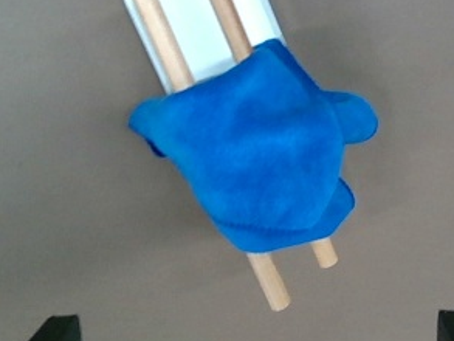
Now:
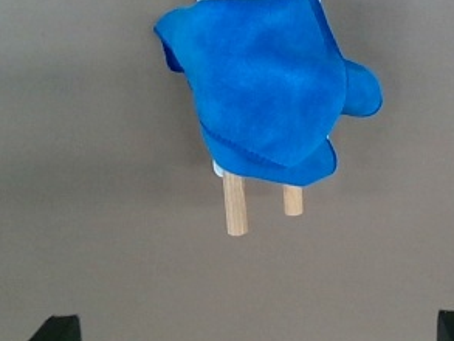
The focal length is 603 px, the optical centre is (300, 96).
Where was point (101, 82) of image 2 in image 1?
[94, 191]
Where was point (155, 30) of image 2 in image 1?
[131, 125]
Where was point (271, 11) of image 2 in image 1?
[241, 82]
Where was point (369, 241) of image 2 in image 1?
[409, 251]
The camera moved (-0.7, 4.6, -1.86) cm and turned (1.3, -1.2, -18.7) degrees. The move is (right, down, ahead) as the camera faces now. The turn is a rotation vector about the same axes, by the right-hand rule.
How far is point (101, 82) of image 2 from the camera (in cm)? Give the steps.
In image 1: (94, 191)
Lens distortion: small
Corrected for the turn = (94, 191) rotated by (-1.3, 1.2, 18.7) degrees = (86, 135)
Disparity in y = 135 - 82 = 53 px
Pixels from centre = 135 - 96 = 39 px
Depth = (focal length * move down - pixels from centre * move ahead) / disparity = (603 * 4.6 - 39 * (-1.86)) / 53 = (2773.8 - (-72.54)) / 53 = 2846.34 / 53 = 53.7 cm
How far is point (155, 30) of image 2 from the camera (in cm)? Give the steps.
In image 1: (131, 125)
Lens distortion: small
Corrected for the turn = (131, 125) rotated by (-1.3, 1.2, 18.7) degrees = (142, 85)
Disparity in y = 85 - 30 = 55 px
Pixels from centre = 85 - 96 = -11 px
Depth = (focal length * move down - pixels from centre * move ahead) / disparity = (603 * 4.6 - (-11) * (-1.86)) / 55 = (2773.8 - 20.46) / 55 = 2753.34 / 55 = 50.1 cm
